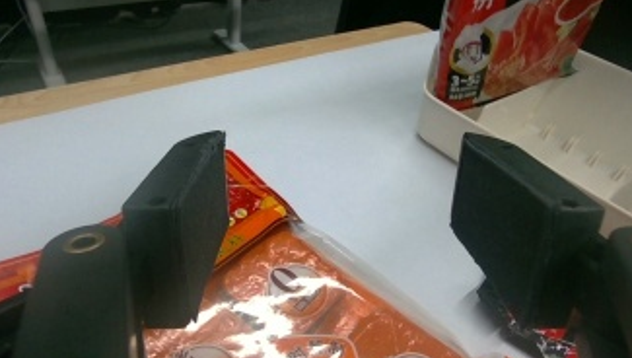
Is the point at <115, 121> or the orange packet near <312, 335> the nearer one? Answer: Out of the point at <115, 121> and the orange packet near <312, 335>, closest to the camera is the orange packet near <312, 335>.
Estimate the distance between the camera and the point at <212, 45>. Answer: The depth at the point at <212, 45> is 75.9 inches.
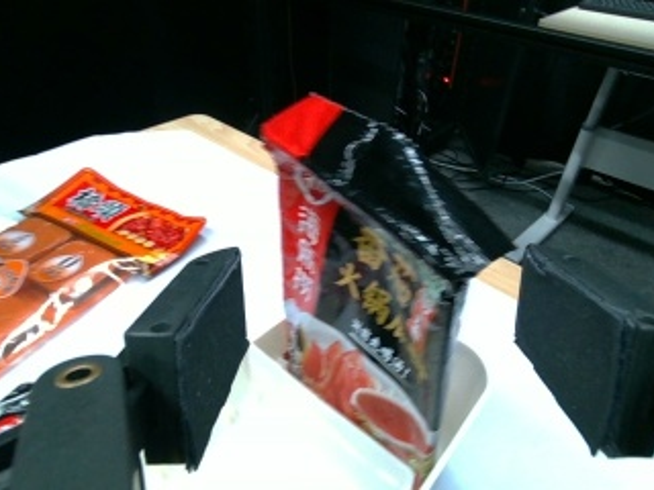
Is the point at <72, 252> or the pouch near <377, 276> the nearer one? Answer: Out of the point at <72, 252> and the pouch near <377, 276>, closest to the camera is the pouch near <377, 276>.
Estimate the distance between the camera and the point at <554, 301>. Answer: The depth at the point at <554, 301> is 3.3 inches.
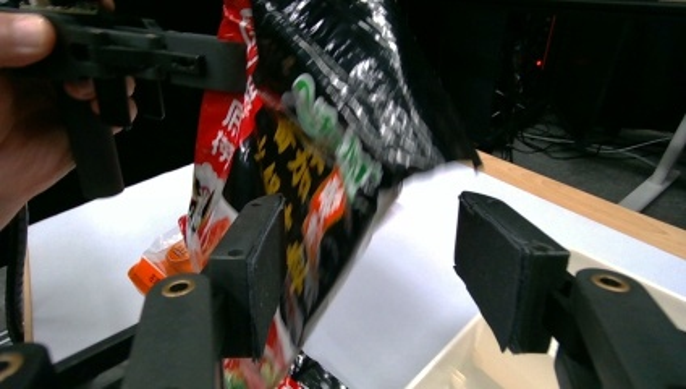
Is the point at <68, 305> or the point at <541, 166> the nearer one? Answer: Out of the point at <68, 305> and the point at <541, 166>, closest to the camera is the point at <68, 305>.
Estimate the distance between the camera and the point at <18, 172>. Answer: The depth at the point at <18, 172> is 8.2 inches.
